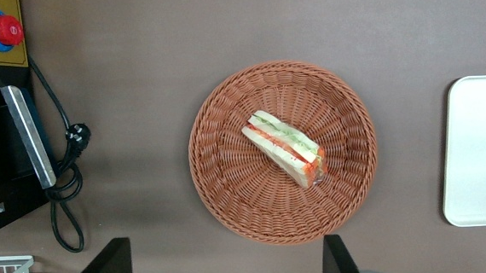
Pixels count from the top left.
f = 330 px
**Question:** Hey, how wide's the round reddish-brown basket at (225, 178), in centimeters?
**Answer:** Close to 29.5 centimeters.

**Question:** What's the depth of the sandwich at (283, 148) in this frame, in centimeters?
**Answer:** 47.0 centimeters, roughly.

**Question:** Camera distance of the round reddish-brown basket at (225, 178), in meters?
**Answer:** Roughly 0.567 meters from the viewpoint.

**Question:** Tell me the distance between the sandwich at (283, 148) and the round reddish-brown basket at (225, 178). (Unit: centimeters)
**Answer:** Just about 14.7 centimeters.

